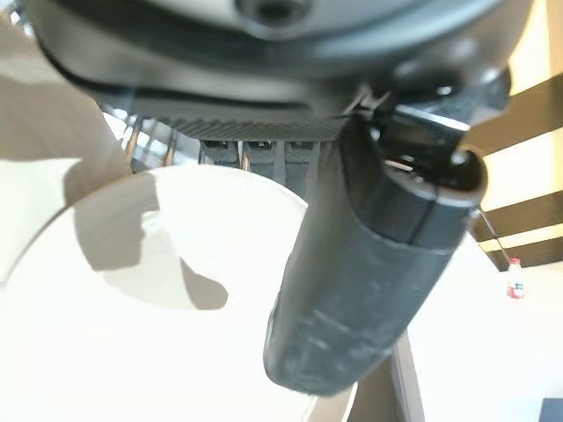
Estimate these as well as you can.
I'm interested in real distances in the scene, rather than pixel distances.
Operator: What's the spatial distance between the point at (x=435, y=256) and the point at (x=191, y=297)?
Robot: 16.4 centimetres
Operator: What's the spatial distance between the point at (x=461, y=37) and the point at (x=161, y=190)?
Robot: 16.6 centimetres
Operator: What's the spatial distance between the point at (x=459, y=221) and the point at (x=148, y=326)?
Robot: 17.6 centimetres
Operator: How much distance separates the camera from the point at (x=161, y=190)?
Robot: 16.6 centimetres
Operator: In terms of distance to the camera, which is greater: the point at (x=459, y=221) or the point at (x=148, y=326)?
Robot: the point at (x=148, y=326)
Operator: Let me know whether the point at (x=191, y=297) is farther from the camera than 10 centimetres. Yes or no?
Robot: yes
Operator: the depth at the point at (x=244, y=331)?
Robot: 18.6 centimetres
